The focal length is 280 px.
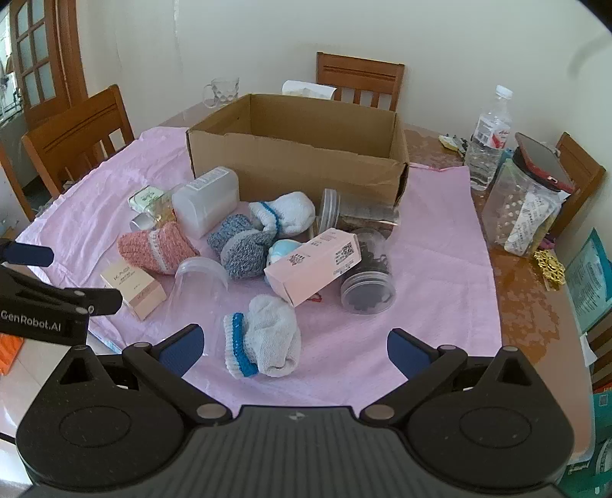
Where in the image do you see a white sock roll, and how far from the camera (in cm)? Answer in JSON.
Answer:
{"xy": [264, 337], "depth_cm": 21.5}

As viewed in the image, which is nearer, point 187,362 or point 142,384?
point 142,384

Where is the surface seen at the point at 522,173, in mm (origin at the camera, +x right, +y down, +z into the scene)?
(311, -122, 285)

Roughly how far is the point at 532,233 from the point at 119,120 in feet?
3.642

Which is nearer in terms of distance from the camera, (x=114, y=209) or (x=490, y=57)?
(x=114, y=209)

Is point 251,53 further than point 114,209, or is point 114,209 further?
point 251,53

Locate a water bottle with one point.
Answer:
(488,141)

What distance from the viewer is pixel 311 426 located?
52 mm

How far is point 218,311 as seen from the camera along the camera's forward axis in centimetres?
27.7

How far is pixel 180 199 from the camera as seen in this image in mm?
312

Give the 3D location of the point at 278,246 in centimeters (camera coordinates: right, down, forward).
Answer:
(-1.8, -1.6, 28.4)

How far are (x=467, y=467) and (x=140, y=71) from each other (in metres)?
1.981

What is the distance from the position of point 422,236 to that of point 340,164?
0.155 metres

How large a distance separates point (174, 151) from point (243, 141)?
0.909ft

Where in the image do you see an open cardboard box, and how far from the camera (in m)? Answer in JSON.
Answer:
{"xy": [298, 161], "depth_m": 0.324}

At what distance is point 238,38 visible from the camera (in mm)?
1051

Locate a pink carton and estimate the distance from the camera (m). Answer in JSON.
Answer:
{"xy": [314, 264], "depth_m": 0.237}

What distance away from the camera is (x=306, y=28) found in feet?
3.138

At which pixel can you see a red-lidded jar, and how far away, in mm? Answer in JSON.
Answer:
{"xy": [527, 202], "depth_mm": 307}

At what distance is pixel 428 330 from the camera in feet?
0.873

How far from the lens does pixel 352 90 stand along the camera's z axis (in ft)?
3.582

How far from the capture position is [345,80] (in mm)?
1052
